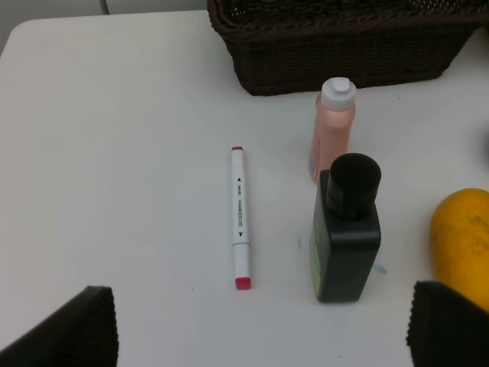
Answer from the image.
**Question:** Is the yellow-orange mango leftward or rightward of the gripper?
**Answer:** right

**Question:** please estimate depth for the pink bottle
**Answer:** 0.387 metres

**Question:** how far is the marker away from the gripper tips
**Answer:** 0.292 metres

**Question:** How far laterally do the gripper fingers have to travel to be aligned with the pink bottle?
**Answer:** 0.069 metres right

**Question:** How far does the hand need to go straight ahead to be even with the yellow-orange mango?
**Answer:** 0.209 metres

